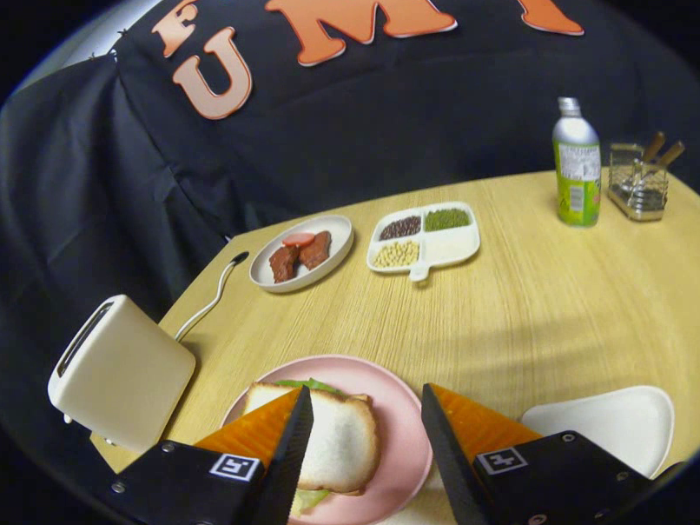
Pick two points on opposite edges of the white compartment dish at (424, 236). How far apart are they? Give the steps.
Actual size ≈ 16.5 cm
Edge pixels: (366, 253), (479, 233)
Apparent size = √((479 - 366)² + (253 - 233)²) = 115 px
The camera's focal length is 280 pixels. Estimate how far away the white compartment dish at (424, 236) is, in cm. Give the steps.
Depth = focal length · actual size / apparent size = 280 · 16.5 / 115 = 40.2 cm
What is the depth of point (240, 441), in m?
0.084
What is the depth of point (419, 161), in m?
0.592
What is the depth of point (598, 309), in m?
0.206
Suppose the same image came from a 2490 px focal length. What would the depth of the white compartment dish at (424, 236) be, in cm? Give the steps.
Depth = focal length · actual size / apparent size = 2490 · 16.5 / 115 = 357.3 cm
